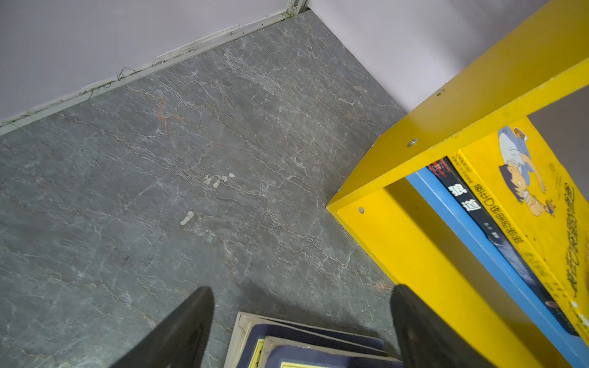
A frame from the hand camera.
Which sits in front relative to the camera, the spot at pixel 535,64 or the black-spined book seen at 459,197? The spot at pixel 535,64 is nearer the lens.
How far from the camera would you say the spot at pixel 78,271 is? 182 mm from the camera.
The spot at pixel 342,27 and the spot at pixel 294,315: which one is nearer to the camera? Closer: the spot at pixel 294,315
